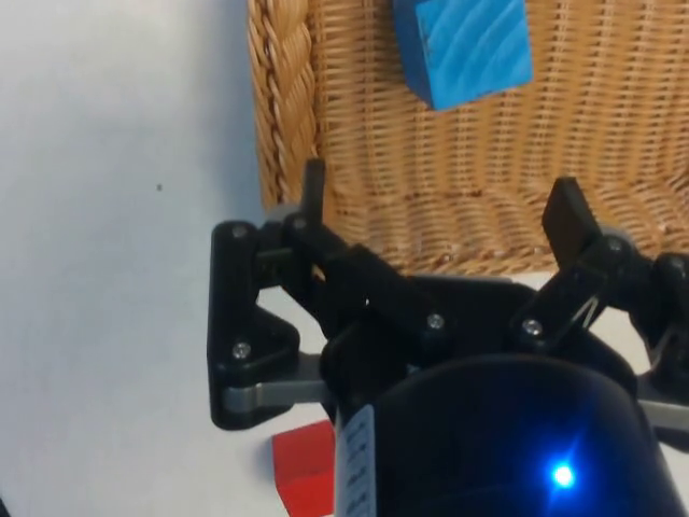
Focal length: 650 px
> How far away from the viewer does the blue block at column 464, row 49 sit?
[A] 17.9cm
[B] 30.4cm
B
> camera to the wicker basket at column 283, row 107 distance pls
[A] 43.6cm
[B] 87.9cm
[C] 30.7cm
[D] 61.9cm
C
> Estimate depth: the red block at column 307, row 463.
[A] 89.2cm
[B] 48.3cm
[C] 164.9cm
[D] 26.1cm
B
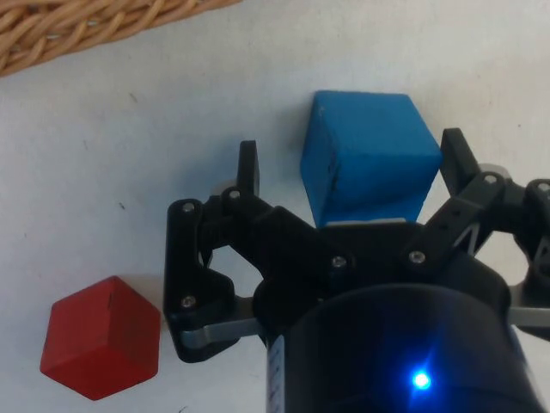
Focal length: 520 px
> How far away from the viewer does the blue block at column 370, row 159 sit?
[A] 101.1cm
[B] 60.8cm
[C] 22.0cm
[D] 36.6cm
C
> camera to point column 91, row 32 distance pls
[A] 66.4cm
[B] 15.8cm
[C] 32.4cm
B
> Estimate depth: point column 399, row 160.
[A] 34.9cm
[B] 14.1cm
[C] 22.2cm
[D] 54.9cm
C
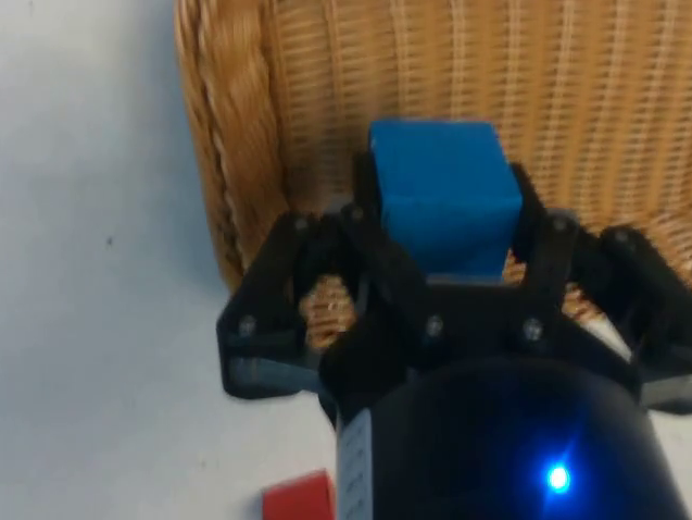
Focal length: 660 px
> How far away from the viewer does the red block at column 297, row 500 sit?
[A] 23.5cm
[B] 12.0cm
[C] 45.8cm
C
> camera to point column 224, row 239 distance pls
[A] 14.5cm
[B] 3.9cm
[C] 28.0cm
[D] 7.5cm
C
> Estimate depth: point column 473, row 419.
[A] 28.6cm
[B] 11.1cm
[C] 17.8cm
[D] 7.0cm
B
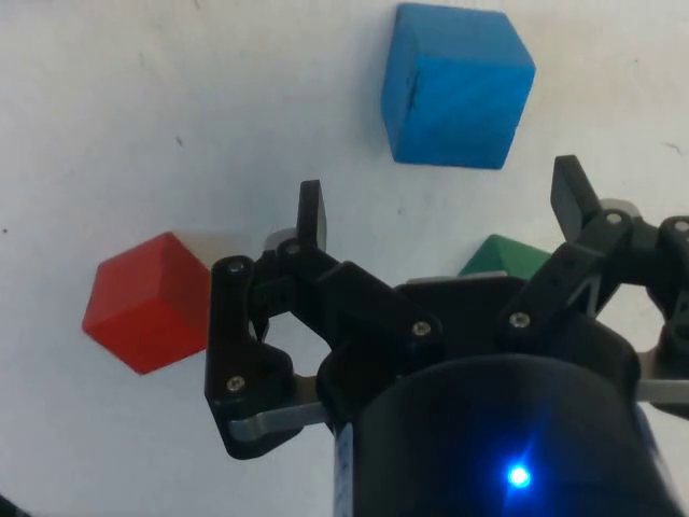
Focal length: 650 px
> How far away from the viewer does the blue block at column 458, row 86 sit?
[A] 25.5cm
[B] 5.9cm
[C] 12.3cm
A
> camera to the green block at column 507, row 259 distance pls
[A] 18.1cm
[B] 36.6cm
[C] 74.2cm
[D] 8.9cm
B
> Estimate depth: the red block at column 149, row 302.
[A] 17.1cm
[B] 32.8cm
B
